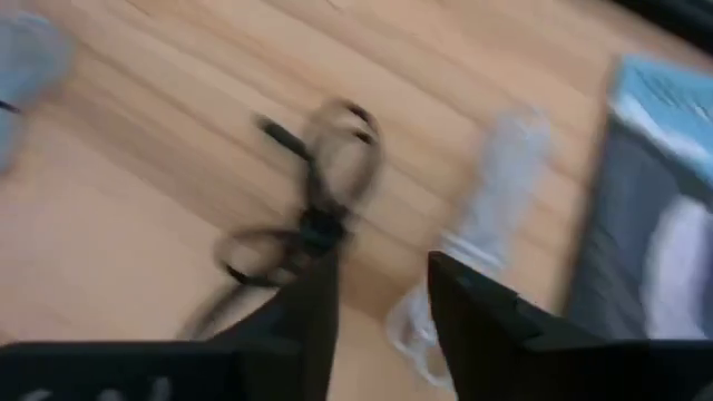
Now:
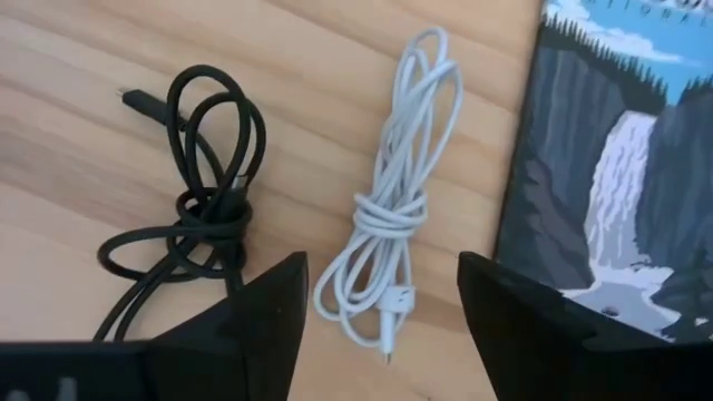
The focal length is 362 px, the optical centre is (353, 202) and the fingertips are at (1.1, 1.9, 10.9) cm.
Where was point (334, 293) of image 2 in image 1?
[415, 329]
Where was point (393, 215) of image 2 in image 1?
[482, 253]
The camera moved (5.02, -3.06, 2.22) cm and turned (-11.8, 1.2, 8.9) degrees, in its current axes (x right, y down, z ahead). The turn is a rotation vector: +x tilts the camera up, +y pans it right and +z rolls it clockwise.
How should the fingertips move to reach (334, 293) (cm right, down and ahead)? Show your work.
Match in image 1: (415, 329)
Lens distortion: small
Corrected for the turn = (415, 329) rotated by (11.8, -1.2, -8.9) degrees = (417, 240)
Disparity in x = 417 − 334 = 83 px
Pixels from centre = 417 − 353 = 64 px
Depth = (focal length × move right − pixels from centre × move ahead) / disparity = (362 × 5.02 − 64 × 2.22) / 83 = (1817.24 − 142.08) / 83 = 1675.16 / 83 = 20.2 cm
Right of the camera = (x − centre x) × depth / focal length = (334 − 353) × 20.2 / 362 = -1.1 cm
Down from the camera = (y − centre y) × depth / focal length = (293 − 202) × 20.2 / 362 = 5.1 cm
From the fingertips = (right, down, depth) − fingertips = (-1.1, 5.1, 20.2) − (1.1, 1.9, 10.9) = (-2.2, 3.2, 9.3) cm
Between the fingers? no
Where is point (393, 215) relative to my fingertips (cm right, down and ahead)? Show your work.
Match in image 1: (482, 253)
Lens distortion: small
Corrected for the turn = (482, 253) rotated by (11.8, -1.2, -8.9) degrees = (474, 158)
Disparity in x = 474 − 393 = 81 px
Pixels from centre = 474 − 353 = 121 px
Depth = (focal length × move right − pixels from centre × move ahead) / disparity = (362 × 5.02 − 121 × 2.22) / 81 = (1817.24 − 268.62) / 81 = 1548.62 / 81 = 19.1 cm
Right of the camera = (x − centre x) × depth / focal length = (393 − 353) × 19.1 / 362 = 2.1 cm
Down from the camera = (y − centre y) × depth / focal length = (215 − 202) × 19.1 / 362 = 0.7 cm
From the fingertips = (right, down, depth) − fingertips = (2.1, 0.7, 19.1) − (1.1, 1.9, 10.9) = (1.0, -1.2, 8.2) cm
Between the fingers? no
